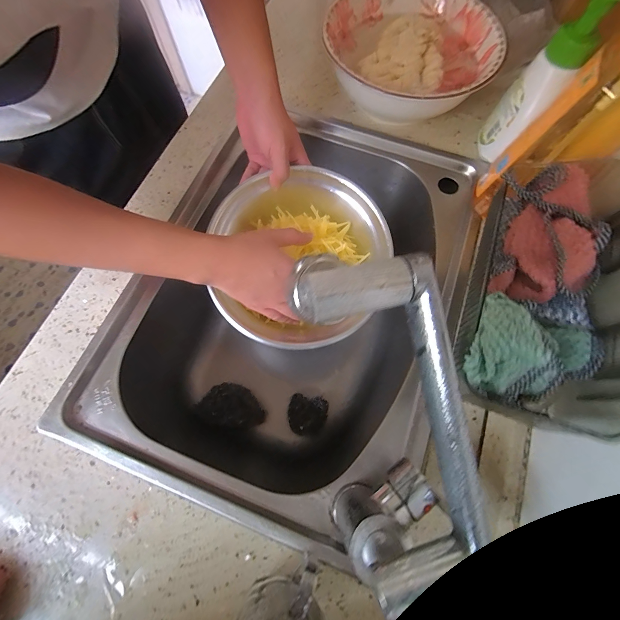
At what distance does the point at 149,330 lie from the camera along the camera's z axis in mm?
496

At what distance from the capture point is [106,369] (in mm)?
351

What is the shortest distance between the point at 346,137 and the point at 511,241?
0.320 meters

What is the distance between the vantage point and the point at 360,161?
1.567ft

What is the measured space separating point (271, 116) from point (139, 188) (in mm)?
222

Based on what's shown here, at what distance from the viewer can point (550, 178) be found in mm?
272

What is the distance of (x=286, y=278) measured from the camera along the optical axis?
1.157 ft

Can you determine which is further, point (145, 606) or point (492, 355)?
point (145, 606)

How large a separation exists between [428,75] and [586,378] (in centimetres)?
44.9

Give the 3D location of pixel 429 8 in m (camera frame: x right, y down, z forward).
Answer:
(0.191, -0.479, 0.468)

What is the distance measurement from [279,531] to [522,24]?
800 mm

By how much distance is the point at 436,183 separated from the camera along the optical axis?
45.3 cm

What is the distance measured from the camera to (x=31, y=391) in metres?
0.339

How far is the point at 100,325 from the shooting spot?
1.198ft

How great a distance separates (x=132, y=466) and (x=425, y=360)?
321 millimetres

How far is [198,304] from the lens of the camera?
1.848ft

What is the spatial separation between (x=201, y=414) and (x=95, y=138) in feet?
1.437

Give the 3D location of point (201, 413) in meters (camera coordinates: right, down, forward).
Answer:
(-0.176, 0.168, 0.477)

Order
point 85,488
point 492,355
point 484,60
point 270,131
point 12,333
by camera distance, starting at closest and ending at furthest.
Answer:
point 492,355, point 85,488, point 270,131, point 484,60, point 12,333

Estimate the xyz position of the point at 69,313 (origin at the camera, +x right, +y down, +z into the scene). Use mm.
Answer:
(-301, 4, 368)

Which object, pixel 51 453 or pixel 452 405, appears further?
pixel 51 453

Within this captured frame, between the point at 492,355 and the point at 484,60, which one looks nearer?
the point at 492,355

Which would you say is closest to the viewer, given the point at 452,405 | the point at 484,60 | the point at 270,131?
the point at 452,405
